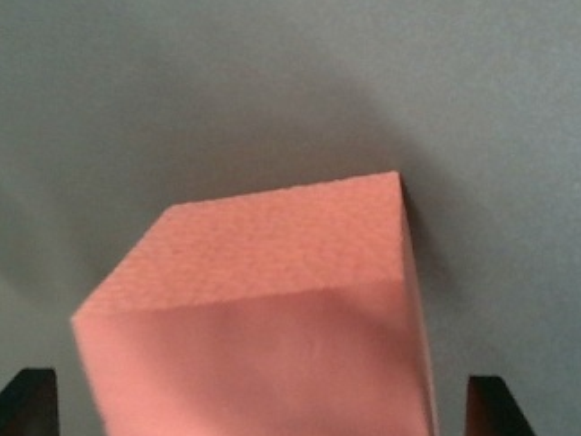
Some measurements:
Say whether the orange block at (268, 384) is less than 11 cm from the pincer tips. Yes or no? yes
